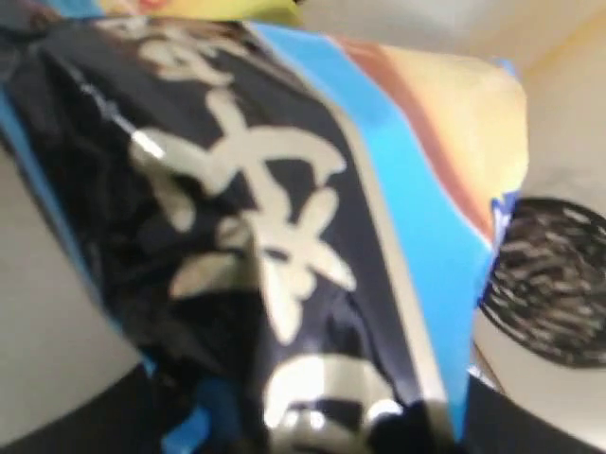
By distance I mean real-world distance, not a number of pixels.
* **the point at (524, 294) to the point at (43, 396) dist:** 0.161 metres.
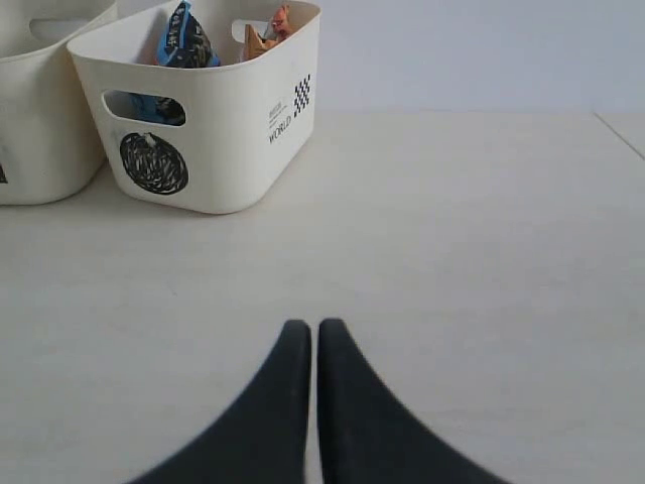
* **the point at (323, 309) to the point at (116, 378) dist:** 0.145 metres.
